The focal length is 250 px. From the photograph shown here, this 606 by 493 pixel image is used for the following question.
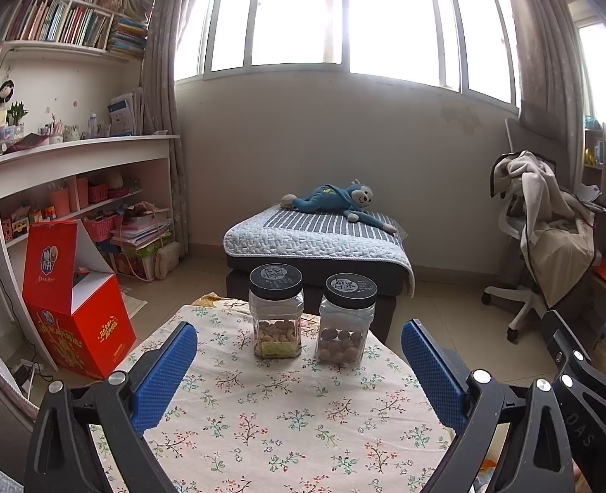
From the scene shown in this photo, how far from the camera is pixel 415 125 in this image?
107.0 cm

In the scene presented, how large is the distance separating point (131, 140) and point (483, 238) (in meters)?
1.836

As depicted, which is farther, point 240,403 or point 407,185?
point 407,185

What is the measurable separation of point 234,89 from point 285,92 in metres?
0.281

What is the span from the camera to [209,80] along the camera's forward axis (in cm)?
112.0

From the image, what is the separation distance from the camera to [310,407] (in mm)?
358

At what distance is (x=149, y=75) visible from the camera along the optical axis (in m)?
0.965

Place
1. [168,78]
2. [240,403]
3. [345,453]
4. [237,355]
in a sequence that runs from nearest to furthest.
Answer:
1. [345,453]
2. [240,403]
3. [237,355]
4. [168,78]

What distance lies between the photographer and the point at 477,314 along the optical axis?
1.010m

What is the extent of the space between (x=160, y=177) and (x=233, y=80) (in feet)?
2.168

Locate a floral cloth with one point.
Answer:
[272, 426]

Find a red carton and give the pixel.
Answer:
[72, 306]

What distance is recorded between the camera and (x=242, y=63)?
1097 millimetres

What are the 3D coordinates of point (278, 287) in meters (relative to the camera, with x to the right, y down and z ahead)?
(-0.039, 0.066, 0.409)

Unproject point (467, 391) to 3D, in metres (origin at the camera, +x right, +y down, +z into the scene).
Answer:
(0.056, 0.048, 0.062)

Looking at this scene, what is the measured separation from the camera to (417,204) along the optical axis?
120.1 centimetres

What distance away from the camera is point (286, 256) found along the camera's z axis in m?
0.721

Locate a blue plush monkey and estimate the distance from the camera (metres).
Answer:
[333,199], 0.989 metres

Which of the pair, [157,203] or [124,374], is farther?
[157,203]

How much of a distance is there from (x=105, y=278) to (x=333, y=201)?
2.895 ft
